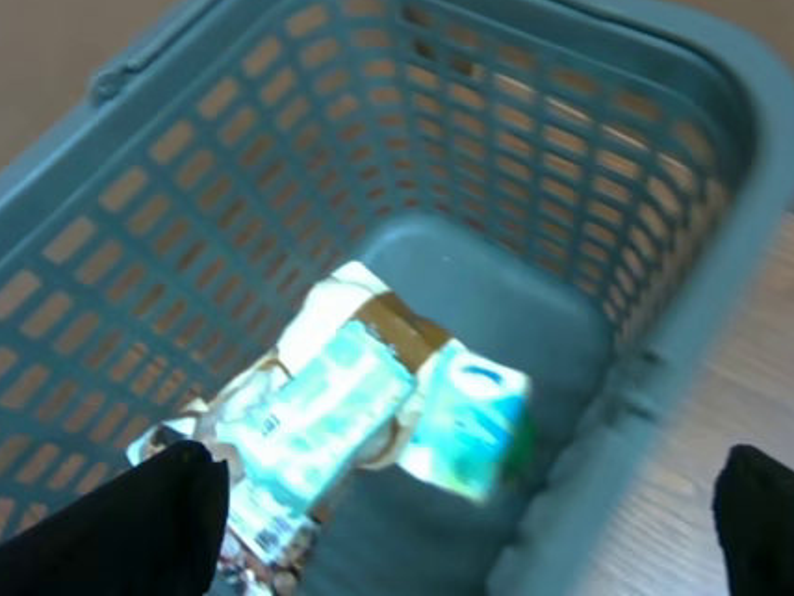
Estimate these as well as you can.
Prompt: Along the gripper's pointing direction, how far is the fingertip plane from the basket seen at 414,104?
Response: 34.8 cm

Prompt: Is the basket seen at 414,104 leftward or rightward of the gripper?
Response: Left

